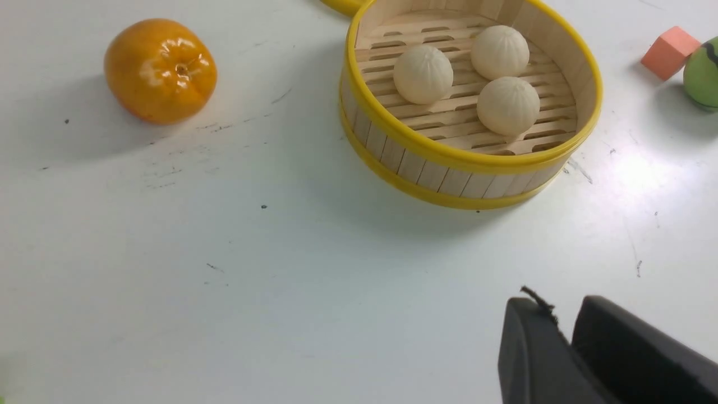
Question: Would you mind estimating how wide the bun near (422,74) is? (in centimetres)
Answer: 4.8 centimetres.

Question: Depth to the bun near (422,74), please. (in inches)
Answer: 16.0 inches.

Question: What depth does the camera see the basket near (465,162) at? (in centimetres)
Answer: 36.3 centimetres.

